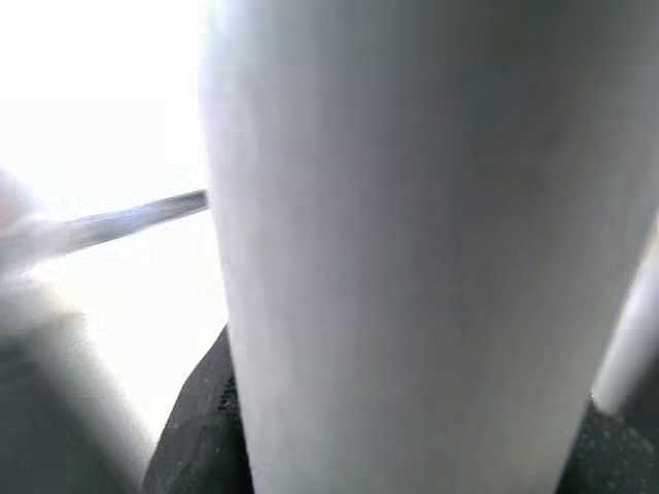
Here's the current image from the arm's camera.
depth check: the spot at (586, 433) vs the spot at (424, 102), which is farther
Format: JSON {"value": "spot at (586, 433)"}
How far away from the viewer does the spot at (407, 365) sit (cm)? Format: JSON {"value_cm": 4.8}
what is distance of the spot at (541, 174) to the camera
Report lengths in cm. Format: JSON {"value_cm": 4.0}
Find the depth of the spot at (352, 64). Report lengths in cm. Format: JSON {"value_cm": 3.7}
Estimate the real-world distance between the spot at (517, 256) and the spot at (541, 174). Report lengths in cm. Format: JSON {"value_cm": 0.9}
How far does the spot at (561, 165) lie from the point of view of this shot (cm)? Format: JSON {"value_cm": 4.0}
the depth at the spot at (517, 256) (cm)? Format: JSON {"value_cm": 4.3}
